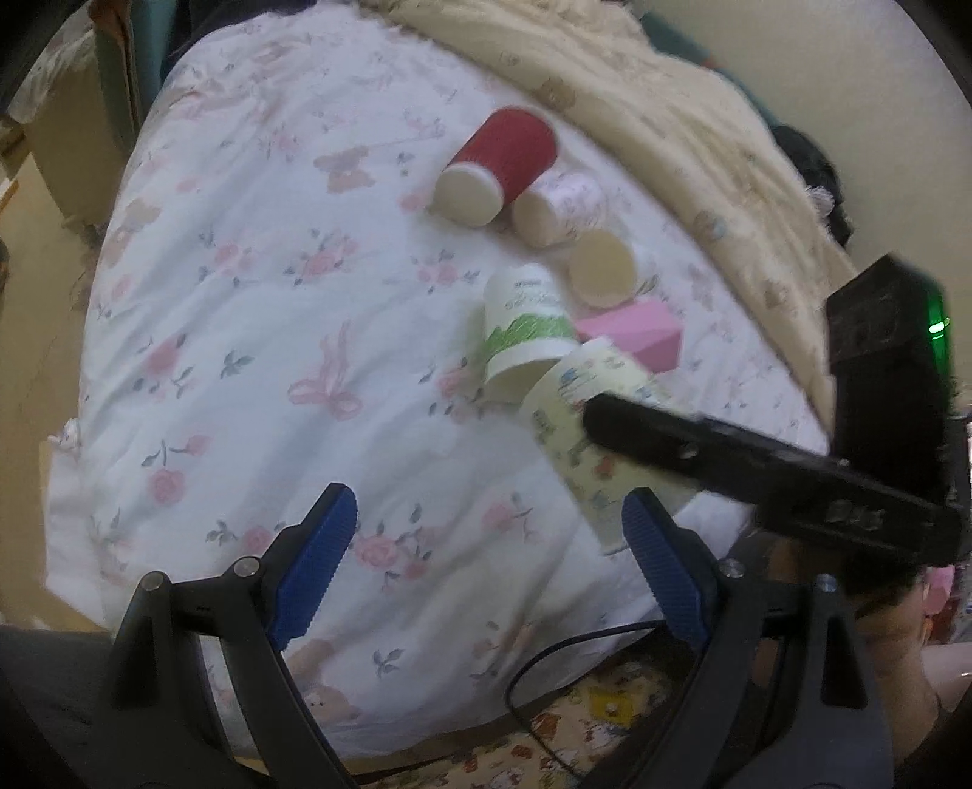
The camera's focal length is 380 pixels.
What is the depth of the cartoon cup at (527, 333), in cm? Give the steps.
Real span ~ 5.8 cm
Opposite edges: (485, 333), (575, 333)
Apparent span = 575 - 485 = 90 px
Depth = focal length * real span / apparent span = 380 * 5.8 / 90 = 24.5 cm
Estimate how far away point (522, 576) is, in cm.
21.6
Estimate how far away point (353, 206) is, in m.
0.266
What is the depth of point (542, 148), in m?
0.303
